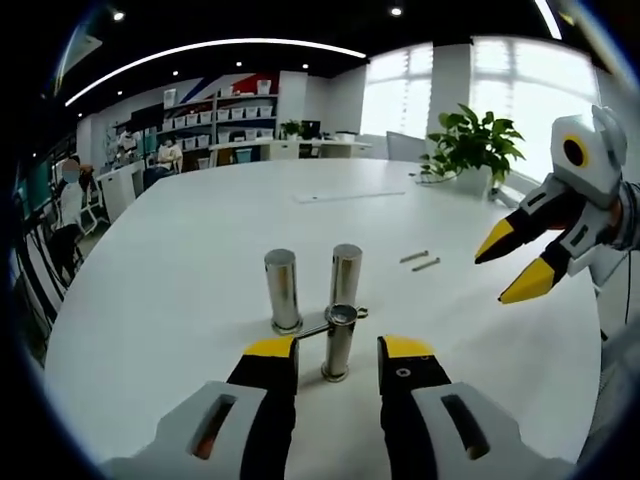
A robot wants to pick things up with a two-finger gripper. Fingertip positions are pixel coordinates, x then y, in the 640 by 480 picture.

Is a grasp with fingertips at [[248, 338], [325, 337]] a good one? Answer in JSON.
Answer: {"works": false, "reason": "misses"}

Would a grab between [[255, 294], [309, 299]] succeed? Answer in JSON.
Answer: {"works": true}

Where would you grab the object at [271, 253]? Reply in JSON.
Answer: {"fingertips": [[246, 288], [321, 295]]}

